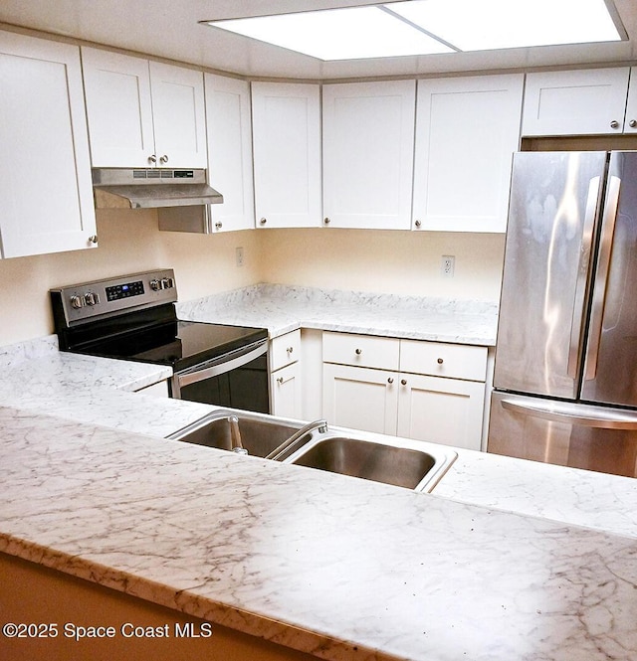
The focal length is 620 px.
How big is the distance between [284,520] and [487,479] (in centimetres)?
63

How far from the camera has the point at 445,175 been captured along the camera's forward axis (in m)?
3.23

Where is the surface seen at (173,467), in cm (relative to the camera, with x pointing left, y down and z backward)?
(27, 25, -115)

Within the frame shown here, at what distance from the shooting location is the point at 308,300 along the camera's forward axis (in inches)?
159

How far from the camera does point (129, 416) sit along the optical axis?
186 cm

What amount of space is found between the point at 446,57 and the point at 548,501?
2.12 metres

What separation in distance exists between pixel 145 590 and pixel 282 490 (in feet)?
0.96

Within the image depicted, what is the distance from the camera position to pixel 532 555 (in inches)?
34.0

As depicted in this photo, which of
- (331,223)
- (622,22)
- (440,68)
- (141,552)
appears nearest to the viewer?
(141,552)

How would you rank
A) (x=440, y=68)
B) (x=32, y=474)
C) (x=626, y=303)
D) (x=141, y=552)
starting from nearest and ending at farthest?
(x=141, y=552), (x=32, y=474), (x=626, y=303), (x=440, y=68)

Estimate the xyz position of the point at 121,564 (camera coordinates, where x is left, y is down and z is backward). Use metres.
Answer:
(0.27, 0.32, -0.86)

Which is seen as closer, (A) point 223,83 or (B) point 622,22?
(B) point 622,22

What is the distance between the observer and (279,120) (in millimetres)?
3381

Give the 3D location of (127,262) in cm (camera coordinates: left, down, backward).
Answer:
(96, -34, -315)

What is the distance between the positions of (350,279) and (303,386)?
805 millimetres

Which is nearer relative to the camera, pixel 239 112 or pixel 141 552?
pixel 141 552

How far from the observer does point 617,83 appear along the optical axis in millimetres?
2832

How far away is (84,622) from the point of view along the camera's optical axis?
1.01 meters

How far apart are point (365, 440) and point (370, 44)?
161 cm

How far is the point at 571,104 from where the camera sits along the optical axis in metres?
2.93

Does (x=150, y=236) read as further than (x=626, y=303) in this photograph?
Yes

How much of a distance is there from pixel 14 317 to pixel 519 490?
2140 mm

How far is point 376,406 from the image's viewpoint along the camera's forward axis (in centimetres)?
338
